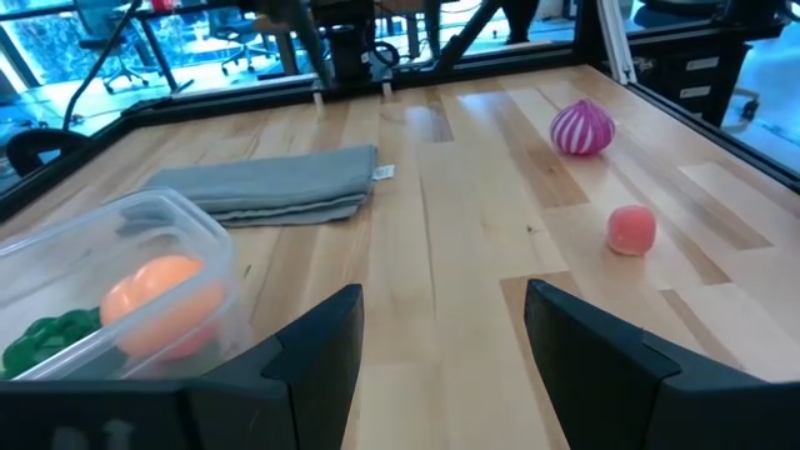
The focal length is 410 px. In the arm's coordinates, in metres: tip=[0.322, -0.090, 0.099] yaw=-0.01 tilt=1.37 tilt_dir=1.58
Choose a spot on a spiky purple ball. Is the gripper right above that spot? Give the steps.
Spiky purple ball: pixel (584, 128)
Spot straight below the gripper: below the image
Error right in the image ≈ 0.147 m
Error up in the image ≈ 0.274 m
Image right, in the arm's axes = (cos(yaw), sin(yaw)) = (cos(-0.01), sin(-0.01)) = (1.000, -0.010)
Image up, in the arm's axes = (-sin(yaw), cos(yaw)) = (0.010, 1.000)
Move = error right × image right + error up × image up = 0.147 × (1.000, -0.010) + 0.274 × (0.010, 1.000) = (0.150, 0.273) m
New position = tip + move = (0.322, -0.090) + (0.150, 0.273) = (0.472, 0.183) m
Length of the move = √(0.150² + 0.273²) = 0.311 m
Lined up (within 0.02 m)? 0.311 ≥ 0.02, so no
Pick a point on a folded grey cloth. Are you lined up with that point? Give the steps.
Folded grey cloth: pixel (270, 188)
Spot straight below the gripper: below the image
Error right in the image ≈ -0.147 m
Error up in the image ≈ 0.269 m
Image right, in the arm's axes = (cos(yaw), sin(yaw)) = (cos(-0.01), sin(-0.01)) = (1.000, -0.010)
Image up, in the arm's axes = (-sin(yaw), cos(yaw)) = (0.010, 1.000)
Move = error right × image right + error up × image up = -0.147 × (1.000, -0.010) + 0.269 × (0.010, 1.000) = (-0.144, 0.270) m
New position = tip + move = (0.322, -0.090) + (-0.144, 0.270) = (0.178, 0.180) m
Length of the move = √((-0.144)² + 0.270²) = 0.306 m
Lined up (within 0.02 m)? 0.306 ≥ 0.02, so no
